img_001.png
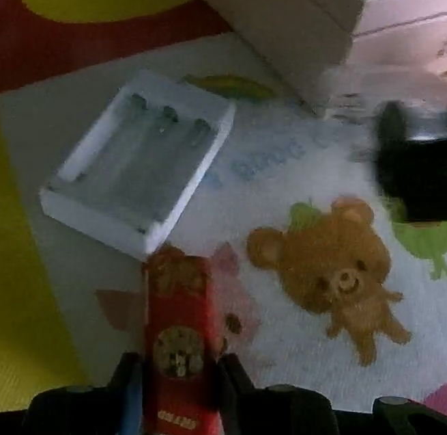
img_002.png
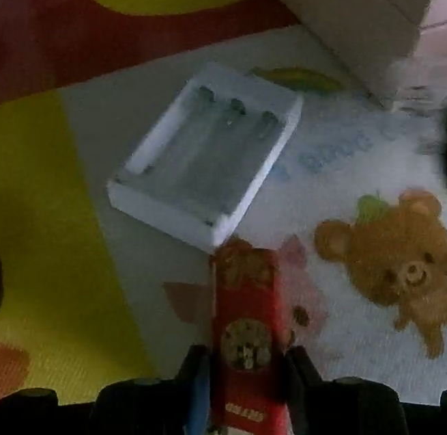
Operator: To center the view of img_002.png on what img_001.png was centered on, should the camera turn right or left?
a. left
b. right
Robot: b. right
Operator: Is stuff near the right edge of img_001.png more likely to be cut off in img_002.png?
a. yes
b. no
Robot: a. yes
